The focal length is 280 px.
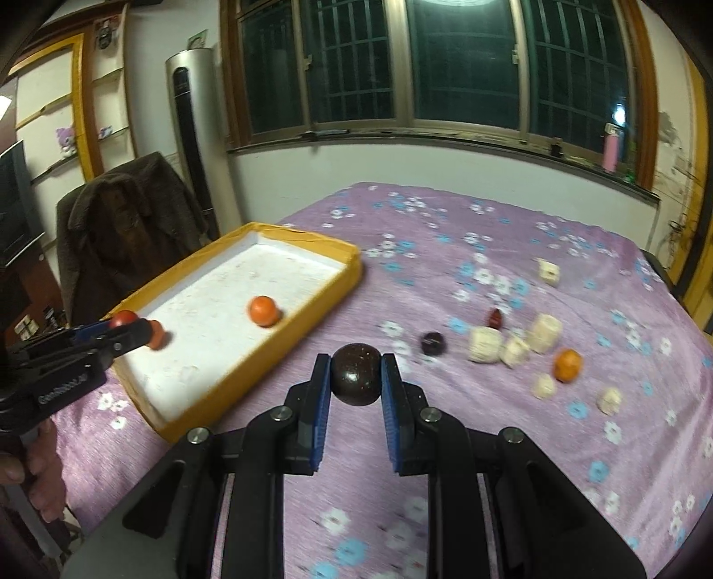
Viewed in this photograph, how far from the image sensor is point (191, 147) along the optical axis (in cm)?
135.2

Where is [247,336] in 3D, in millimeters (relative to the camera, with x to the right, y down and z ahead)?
(-115, 47, 281)

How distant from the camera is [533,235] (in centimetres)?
43.5

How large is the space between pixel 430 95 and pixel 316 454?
1.520 meters

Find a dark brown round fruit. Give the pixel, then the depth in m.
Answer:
[356, 373], 0.104 m

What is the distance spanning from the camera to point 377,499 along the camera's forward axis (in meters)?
0.147

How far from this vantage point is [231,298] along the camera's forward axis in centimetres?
33.5

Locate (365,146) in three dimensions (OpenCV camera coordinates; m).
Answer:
(0.064, -0.766, 1.279)

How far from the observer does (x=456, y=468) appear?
5.1 centimetres

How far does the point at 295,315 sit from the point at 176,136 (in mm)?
1871

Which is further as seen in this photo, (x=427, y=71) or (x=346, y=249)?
(x=427, y=71)

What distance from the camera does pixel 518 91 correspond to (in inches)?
32.25

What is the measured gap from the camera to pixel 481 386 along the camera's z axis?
0.212 m

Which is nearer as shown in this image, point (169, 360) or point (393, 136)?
point (169, 360)

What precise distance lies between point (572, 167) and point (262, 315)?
128.0 cm

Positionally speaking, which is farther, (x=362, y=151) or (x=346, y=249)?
(x=362, y=151)

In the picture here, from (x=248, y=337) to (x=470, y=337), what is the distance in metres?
0.233

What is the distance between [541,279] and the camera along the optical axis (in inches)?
12.24
